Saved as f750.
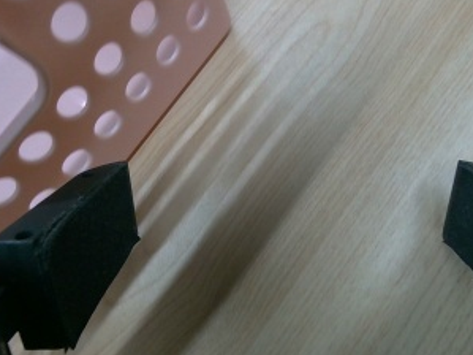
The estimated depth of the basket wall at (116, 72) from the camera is 100 mm.
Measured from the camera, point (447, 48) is 110 mm away.
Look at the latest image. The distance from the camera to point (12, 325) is 65 mm.
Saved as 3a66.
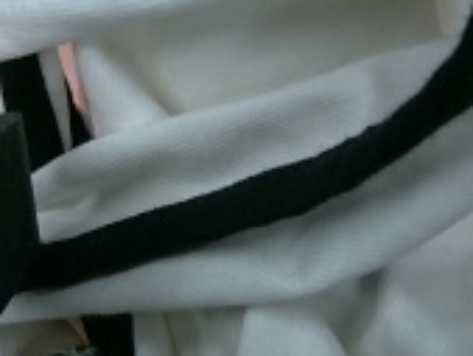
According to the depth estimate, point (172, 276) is 79 mm from the camera.
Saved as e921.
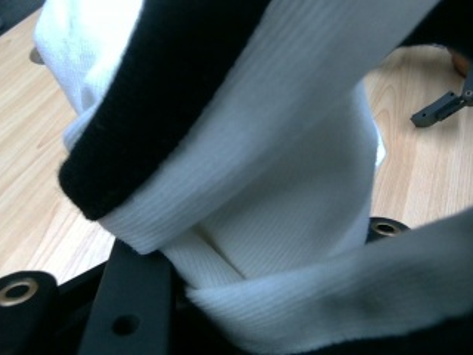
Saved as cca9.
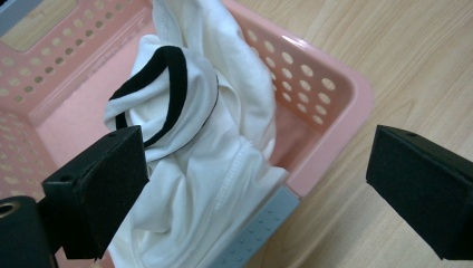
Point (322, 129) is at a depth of 184 mm.
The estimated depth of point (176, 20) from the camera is 159 mm.
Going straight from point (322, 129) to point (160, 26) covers 139 mm.
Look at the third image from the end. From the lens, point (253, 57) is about 82 mm away.
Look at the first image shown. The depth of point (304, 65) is 122 mm.
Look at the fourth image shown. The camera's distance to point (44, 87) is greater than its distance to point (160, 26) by 109 mm.
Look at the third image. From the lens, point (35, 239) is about 258 mm away.
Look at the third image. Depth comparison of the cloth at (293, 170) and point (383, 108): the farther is point (383, 108).
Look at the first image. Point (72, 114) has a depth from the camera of 97 mm.
